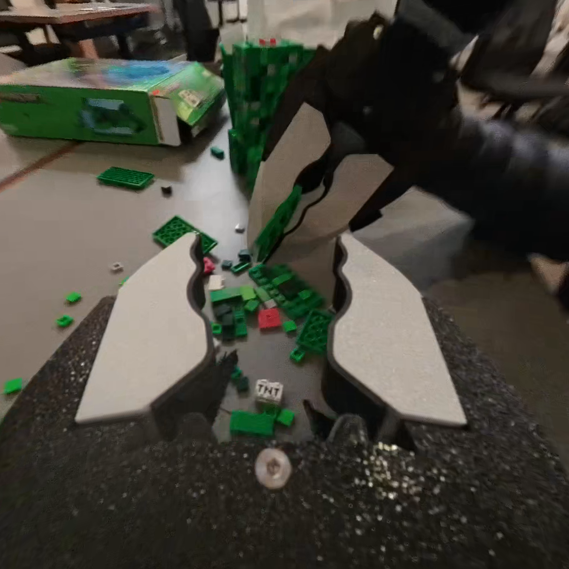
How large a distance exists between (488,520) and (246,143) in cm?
34.8

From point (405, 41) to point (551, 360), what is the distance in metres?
0.22

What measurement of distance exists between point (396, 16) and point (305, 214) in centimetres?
11.6

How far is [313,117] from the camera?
0.541 ft

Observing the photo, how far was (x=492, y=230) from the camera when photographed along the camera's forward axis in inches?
11.34

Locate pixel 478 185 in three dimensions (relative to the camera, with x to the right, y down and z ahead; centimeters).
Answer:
(15.8, -8.4, 25.0)

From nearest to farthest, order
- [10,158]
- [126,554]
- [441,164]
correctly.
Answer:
[126,554] → [441,164] → [10,158]

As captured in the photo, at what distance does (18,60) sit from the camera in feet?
5.95

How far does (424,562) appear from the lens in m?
0.04

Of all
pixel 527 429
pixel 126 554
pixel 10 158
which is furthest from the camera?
pixel 10 158

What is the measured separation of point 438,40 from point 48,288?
31.6cm

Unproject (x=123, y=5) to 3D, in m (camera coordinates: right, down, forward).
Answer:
(-1.262, -2.192, 2.102)

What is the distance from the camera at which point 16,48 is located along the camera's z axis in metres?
2.21

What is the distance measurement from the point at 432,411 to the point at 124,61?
0.72m

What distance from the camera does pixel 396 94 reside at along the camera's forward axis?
0.525ft

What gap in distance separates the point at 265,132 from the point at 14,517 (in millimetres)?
350

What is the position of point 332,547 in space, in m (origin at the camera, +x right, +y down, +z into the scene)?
(0.006, 0.035, 0.046)

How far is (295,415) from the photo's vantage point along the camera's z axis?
187 mm

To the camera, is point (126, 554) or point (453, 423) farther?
point (453, 423)

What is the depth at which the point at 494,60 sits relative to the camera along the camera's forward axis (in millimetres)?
2161

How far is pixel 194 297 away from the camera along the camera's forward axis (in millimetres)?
89

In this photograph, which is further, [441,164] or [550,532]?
[441,164]
